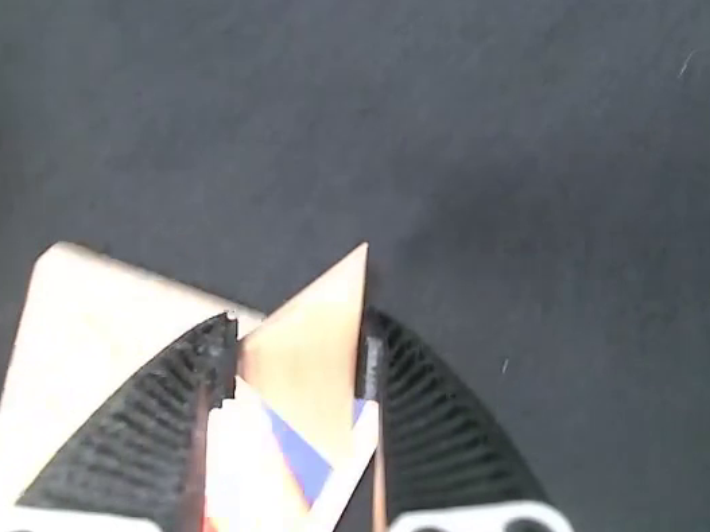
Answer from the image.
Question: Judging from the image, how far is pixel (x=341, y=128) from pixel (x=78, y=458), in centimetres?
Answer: 12.2 centimetres

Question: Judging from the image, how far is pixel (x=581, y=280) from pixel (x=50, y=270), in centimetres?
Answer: 16.8 centimetres

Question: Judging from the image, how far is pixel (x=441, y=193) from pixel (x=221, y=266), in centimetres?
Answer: 7.3 centimetres

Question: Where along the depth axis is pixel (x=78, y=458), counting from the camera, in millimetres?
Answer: 87 millimetres

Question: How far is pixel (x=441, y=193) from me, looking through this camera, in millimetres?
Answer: 188 millimetres

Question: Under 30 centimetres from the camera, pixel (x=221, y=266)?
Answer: Yes

